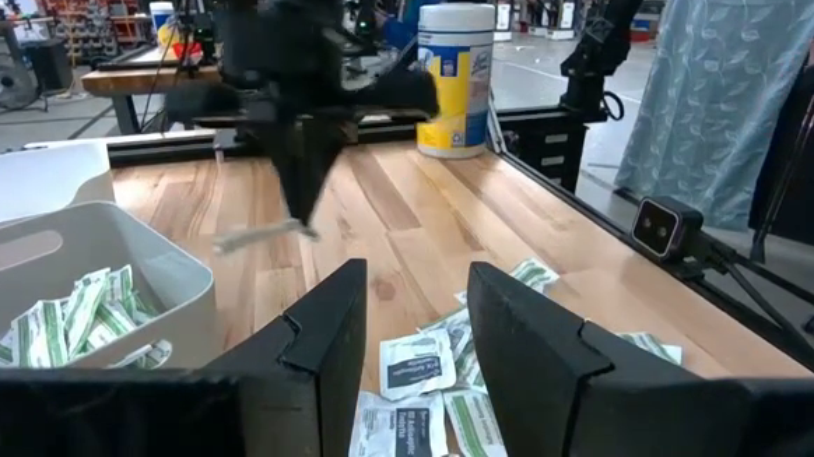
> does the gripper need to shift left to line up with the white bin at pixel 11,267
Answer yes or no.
Yes
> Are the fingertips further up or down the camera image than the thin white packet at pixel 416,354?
The fingertips are further up in the camera image.
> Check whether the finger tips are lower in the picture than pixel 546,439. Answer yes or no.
No.
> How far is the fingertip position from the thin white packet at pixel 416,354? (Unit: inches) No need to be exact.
9 inches, roughly.
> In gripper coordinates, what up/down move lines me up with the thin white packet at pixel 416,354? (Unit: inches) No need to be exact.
Move 6 inches down.
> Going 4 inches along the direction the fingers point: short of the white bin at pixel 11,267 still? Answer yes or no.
Yes
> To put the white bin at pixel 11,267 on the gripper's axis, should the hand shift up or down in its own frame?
Shift down.
